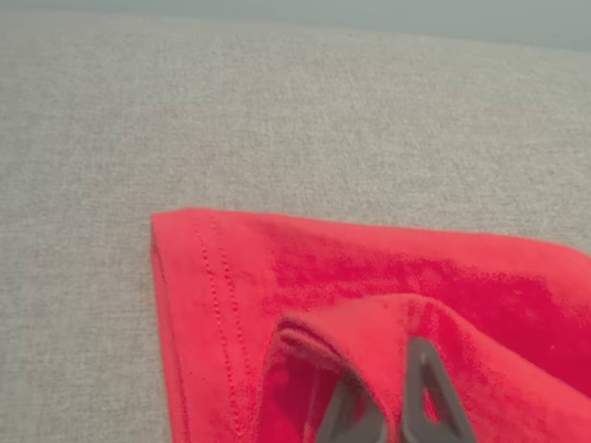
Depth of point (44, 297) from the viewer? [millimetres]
Looks like 174 millimetres.
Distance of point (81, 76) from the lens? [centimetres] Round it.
Point (81, 76) sits about 26 centimetres away.
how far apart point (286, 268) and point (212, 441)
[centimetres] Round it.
Estimated: 6 centimetres.
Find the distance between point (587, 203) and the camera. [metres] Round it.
0.22 metres.
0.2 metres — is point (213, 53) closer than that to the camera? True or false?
False
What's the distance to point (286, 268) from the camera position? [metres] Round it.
Approximately 0.17 metres.
